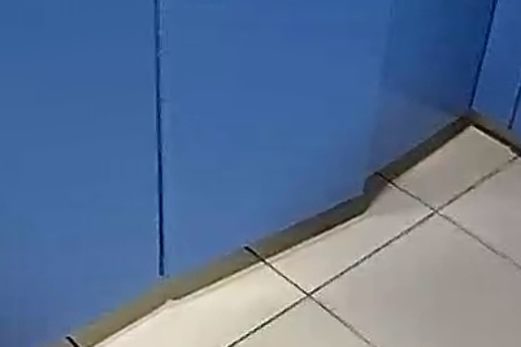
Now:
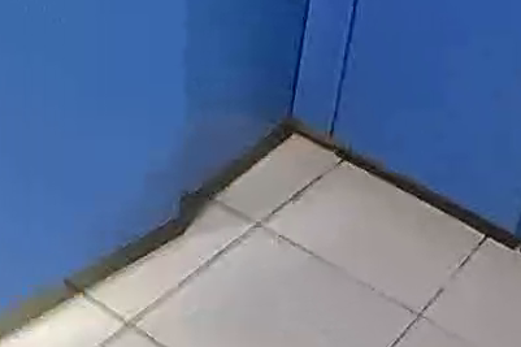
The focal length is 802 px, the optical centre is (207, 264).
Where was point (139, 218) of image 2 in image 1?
[327, 193]
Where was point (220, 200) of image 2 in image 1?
[399, 184]
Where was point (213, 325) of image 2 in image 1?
[389, 304]
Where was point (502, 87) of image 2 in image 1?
out of view
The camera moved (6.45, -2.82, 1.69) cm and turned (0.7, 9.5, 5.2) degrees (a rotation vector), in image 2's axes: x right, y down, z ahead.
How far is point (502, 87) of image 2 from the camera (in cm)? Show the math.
Match in image 1: out of view, so can't triangulate
Estimated depth ~ 112.5 cm
